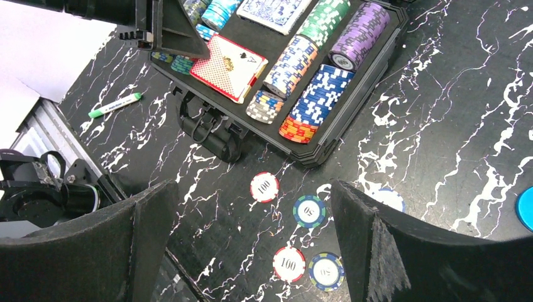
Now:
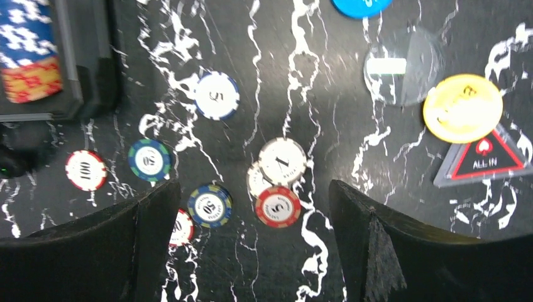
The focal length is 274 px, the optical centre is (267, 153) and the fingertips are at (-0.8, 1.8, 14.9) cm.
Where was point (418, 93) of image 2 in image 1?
out of view
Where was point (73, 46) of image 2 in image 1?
[333, 129]
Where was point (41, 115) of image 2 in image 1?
[285, 148]
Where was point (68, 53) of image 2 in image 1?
[328, 131]
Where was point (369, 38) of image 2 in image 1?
out of view
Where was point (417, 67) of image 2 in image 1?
out of view
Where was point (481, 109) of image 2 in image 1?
out of view
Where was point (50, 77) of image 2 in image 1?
[309, 135]
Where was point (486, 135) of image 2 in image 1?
out of view
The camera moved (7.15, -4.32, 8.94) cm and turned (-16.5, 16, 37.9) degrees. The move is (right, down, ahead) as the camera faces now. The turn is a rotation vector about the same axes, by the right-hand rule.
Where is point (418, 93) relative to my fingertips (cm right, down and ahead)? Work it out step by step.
Match in image 1: out of view, so can't triangulate
Depth: about 20.8 cm
Right of the camera = (x - centre x) * depth / focal length = (418 - 267) * 20.8 / 274 = 11.5 cm
Down from the camera = (y - centre y) * depth / focal length = (93 - 153) * 20.8 / 274 = -4.6 cm
From the fingertips = (right, down, depth) - fingertips = (11.5, -4.6, 20.8) - (-0.8, 1.8, 14.9) = (12.3, -6.4, 5.9) cm
Would the fingertips close on that exact spot? no
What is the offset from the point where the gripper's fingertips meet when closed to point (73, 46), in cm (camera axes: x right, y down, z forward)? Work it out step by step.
Match in image 1: (333, 129)
Lens distortion: small
Without the rotation = (333, 129) rotated by (16.5, -16, -37.9) degrees = (205, 38)
Shift in x = 205 - 73 = 132 px
Pixels from centre = 205 - 267 = -62 px
Depth = (focal length * move right - pixels from centre * move ahead) / shift = (274 * 7.15 - (-62) * 8.94) / 132 = (1959.1 - (-554.28)) / 132 = 2513.38 / 132 = 19.0 cm
Right of the camera: about -13.7 cm
Down from the camera: about -7.5 cm
From the fingertips = (right, down, depth) - fingertips = (-13.7, -7.5, 19.0) - (-0.8, 1.8, 14.9) = (-12.9, -9.3, 4.1) cm
Would the fingertips close on that exact spot? no
